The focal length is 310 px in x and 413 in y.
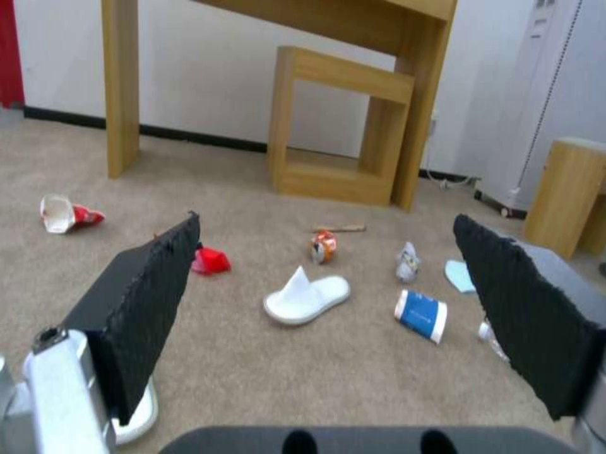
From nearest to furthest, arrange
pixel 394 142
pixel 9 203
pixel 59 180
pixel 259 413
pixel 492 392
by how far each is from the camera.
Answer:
pixel 259 413 < pixel 492 392 < pixel 9 203 < pixel 59 180 < pixel 394 142

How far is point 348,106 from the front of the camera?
77.02 inches

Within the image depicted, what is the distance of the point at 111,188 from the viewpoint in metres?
1.107

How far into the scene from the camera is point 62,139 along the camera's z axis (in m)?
1.424

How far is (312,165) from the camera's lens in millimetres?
1504

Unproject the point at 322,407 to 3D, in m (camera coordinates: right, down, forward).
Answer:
(0.036, 0.251, 0.555)

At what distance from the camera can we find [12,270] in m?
0.676

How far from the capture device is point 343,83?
1.324m

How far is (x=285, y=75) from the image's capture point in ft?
4.428

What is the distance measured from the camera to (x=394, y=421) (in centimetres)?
56.6

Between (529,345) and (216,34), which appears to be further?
(216,34)

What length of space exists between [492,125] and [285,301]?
225.2cm

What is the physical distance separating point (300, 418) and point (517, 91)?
197.7cm

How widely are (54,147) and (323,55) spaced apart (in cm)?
120.5

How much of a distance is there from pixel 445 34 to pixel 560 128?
92.4 centimetres

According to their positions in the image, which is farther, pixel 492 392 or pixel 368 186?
pixel 368 186

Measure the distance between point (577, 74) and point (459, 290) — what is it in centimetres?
137.4

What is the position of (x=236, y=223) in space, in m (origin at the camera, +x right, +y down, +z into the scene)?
(-0.238, -0.006, 1.071)

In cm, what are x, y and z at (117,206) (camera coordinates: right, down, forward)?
(-62.3, -4.9, 100.3)

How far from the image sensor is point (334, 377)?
61.6 cm

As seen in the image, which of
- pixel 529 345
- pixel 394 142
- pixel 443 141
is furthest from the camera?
pixel 443 141

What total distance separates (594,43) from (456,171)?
0.918 meters

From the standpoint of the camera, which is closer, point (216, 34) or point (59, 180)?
point (59, 180)
